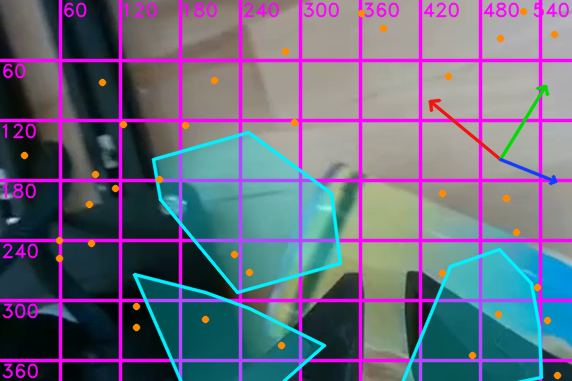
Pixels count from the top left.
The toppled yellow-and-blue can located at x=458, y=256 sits four centimetres from the gripper's fingertips.
